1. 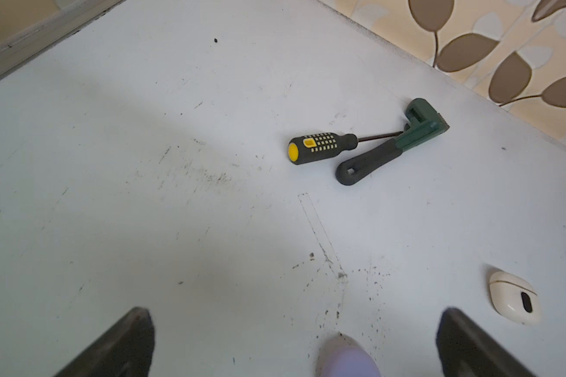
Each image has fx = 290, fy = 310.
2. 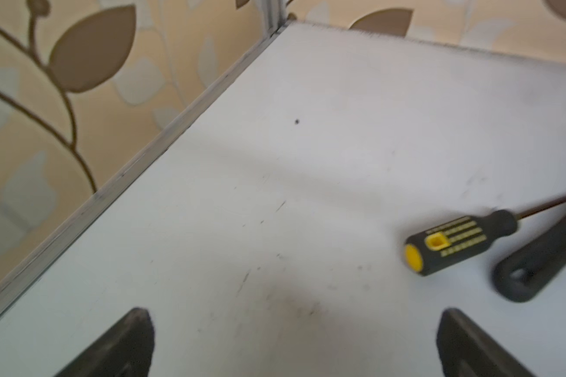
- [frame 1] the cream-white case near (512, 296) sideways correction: 23 cm to the right
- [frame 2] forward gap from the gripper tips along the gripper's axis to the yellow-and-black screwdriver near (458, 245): 9 cm
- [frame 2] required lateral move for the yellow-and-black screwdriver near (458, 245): right
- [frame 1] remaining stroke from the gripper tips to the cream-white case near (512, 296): 15 cm
